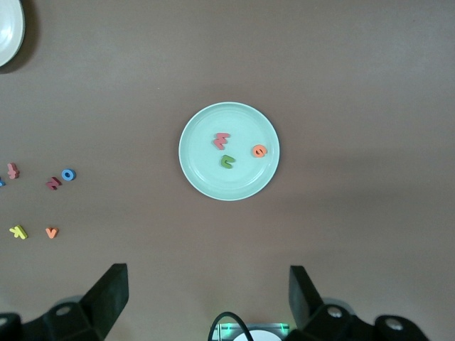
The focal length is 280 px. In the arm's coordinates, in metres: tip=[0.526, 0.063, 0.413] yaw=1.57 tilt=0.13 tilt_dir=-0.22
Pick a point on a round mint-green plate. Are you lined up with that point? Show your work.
Round mint-green plate: pixel (249, 128)
Spot straight below the gripper: (227, 153)
Offset right in the image ≈ 0.044 m
Offset up in the image ≈ 0.050 m
Image right, in the arm's axes = (cos(yaw), sin(yaw)) = (cos(1.57), sin(1.57)) = (0.001, 1.000)
Image up, in the arm's axes = (-sin(yaw), cos(yaw)) = (-1.000, 0.001)
Move = offset right * image right + offset up * image up = 0.044 * (0.001, 1.000) + 0.050 * (-1.000, 0.001) = (-0.050, 0.044) m
Target = tip + move = (0.526, 0.063) + (-0.050, 0.044) = (0.476, 0.107) m
Distance to move = sqrt((-0.050)^2 + 0.044^2) = 0.067 m
Lined up (within 0.02 m)? 0.067 >= 0.02, so no
